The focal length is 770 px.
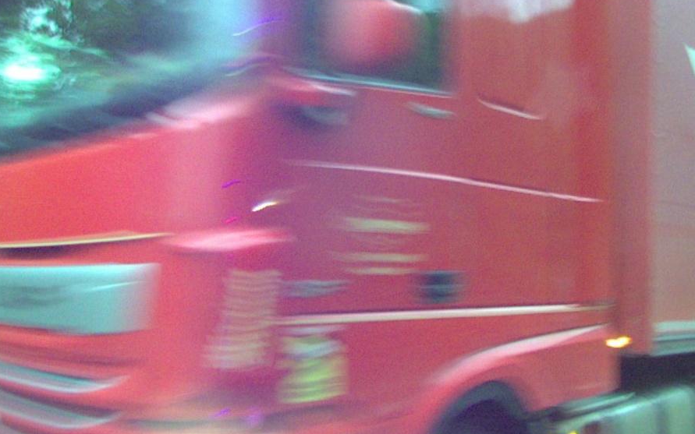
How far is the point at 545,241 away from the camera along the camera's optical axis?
3637 mm

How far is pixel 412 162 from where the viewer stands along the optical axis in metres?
2.94

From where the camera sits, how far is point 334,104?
2.68m

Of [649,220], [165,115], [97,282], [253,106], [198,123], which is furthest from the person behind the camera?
[649,220]

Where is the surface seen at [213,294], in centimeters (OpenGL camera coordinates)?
(-50, -28, -283)

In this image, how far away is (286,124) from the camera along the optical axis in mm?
2689

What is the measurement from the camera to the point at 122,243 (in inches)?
127

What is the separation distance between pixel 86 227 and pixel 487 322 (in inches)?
71.0

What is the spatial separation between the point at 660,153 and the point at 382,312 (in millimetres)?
2532

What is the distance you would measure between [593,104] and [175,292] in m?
2.32

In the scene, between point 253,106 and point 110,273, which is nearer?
point 253,106

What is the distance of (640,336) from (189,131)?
2859mm

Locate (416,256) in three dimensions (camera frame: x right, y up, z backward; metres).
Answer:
(0.25, -0.14, -2.95)

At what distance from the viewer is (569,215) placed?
3821 mm

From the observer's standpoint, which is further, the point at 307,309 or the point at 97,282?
the point at 97,282

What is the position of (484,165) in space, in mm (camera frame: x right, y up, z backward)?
(540, 197, -3309)

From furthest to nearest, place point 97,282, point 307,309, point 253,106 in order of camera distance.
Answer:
point 97,282
point 253,106
point 307,309

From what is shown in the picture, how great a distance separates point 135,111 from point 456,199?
54.9 inches

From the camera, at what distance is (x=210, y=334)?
283cm

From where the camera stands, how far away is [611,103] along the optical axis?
4195mm

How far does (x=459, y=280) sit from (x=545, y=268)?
648 millimetres

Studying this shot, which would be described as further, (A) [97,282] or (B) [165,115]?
(A) [97,282]

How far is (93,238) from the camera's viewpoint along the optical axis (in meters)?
3.39
